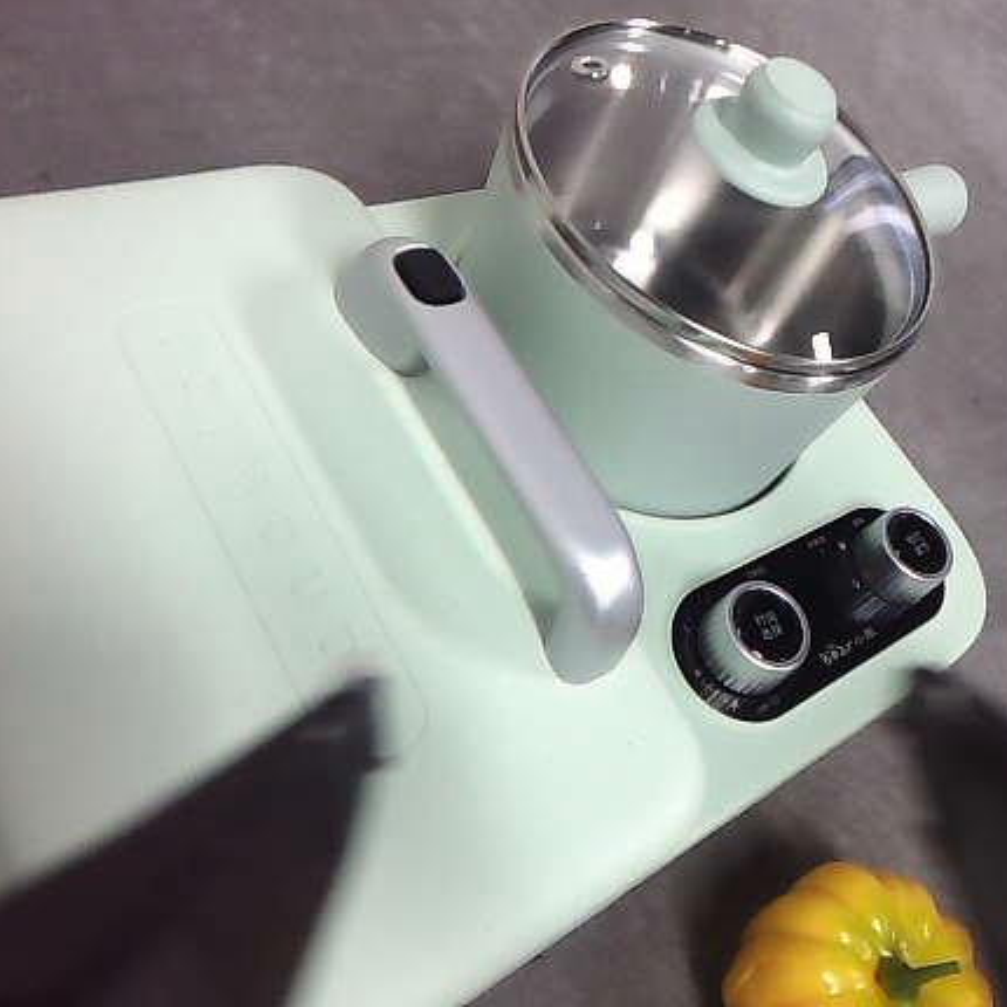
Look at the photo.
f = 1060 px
- With a single light equally far from each, which of the lid or the mint-green knob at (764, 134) would shade a tinier patch of the surface behind it?
- The mint-green knob.
- Should the robot plan a wider path for the mint-green knob than for the lid?
- No.
